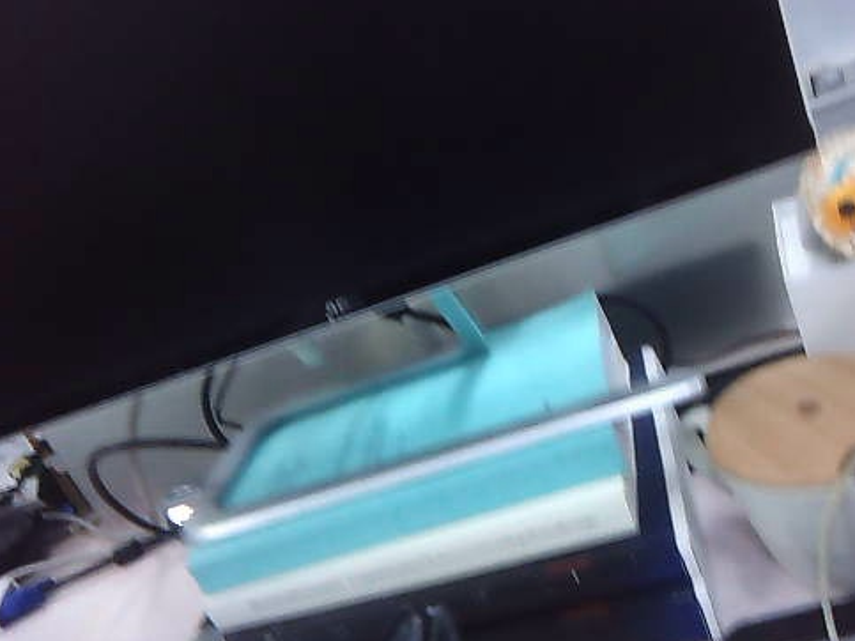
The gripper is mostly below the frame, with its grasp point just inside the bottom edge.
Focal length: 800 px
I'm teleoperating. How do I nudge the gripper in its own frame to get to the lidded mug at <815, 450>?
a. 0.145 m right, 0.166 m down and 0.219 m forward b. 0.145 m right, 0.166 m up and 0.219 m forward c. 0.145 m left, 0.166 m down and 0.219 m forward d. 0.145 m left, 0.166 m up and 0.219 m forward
a
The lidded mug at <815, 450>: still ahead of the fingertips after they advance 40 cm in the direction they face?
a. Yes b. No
b
